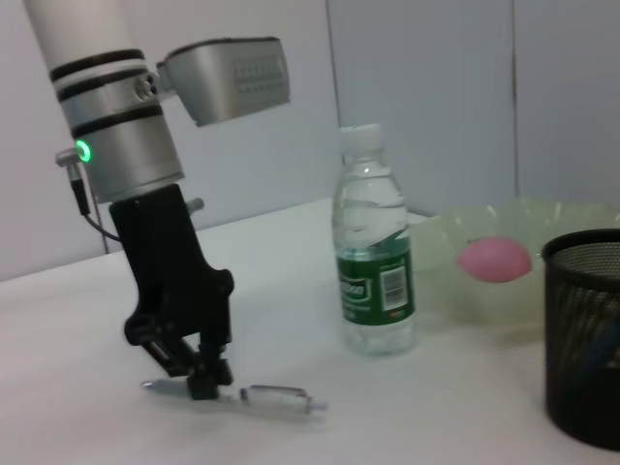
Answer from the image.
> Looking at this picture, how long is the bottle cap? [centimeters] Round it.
3
